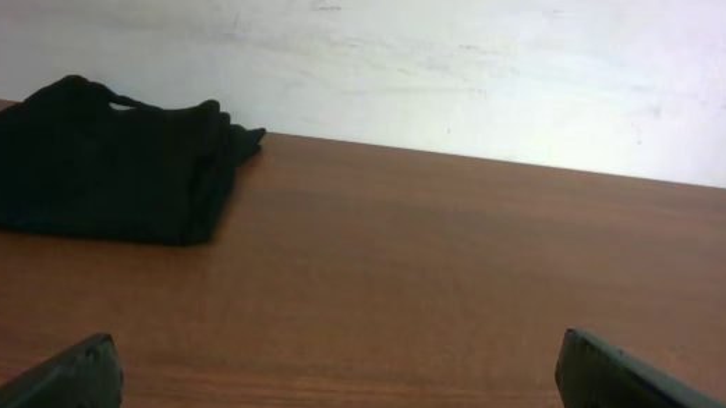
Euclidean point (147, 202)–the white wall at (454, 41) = 406 mm.
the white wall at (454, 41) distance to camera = 566 mm.
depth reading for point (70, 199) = 385 mm.
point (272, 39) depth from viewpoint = 563 mm.
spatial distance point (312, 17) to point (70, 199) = 341 mm.
